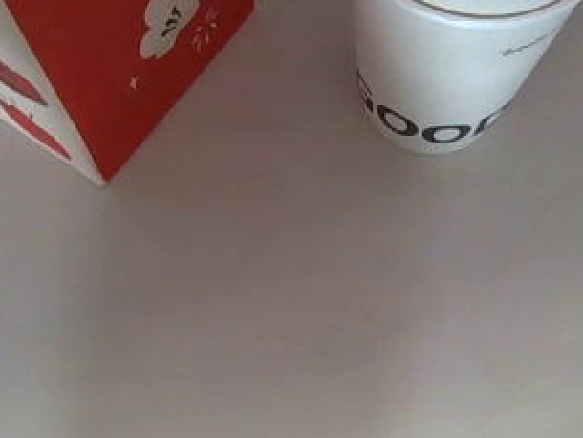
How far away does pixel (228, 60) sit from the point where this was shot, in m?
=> 0.345 m.
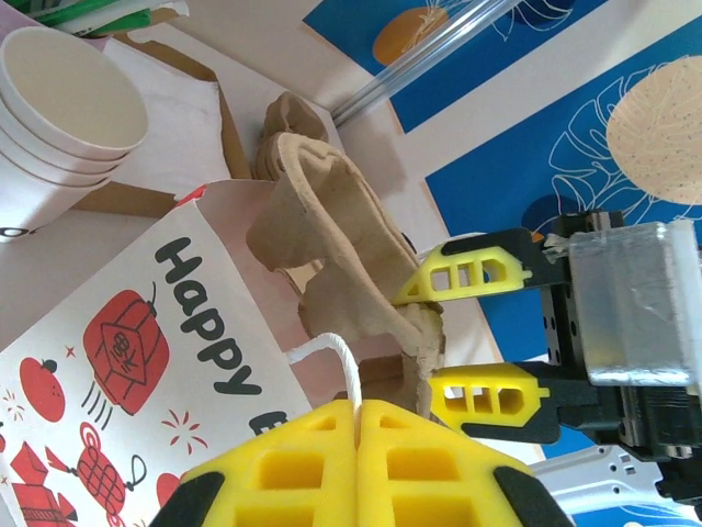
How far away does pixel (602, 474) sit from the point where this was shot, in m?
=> 0.400 m.
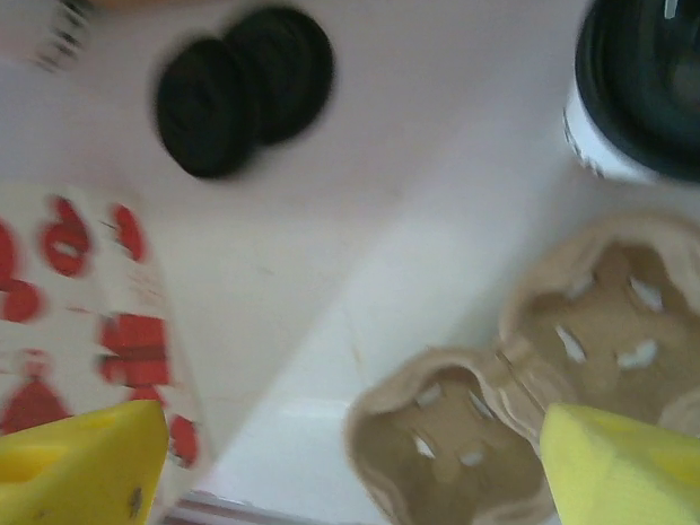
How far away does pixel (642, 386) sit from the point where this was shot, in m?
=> 0.229 m.
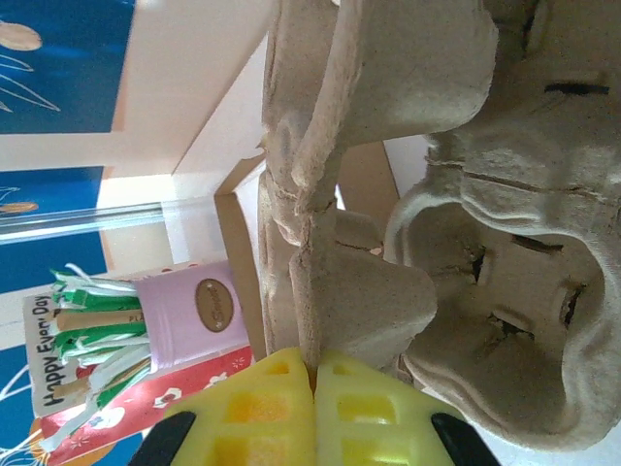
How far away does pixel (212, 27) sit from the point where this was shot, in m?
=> 0.371 m.
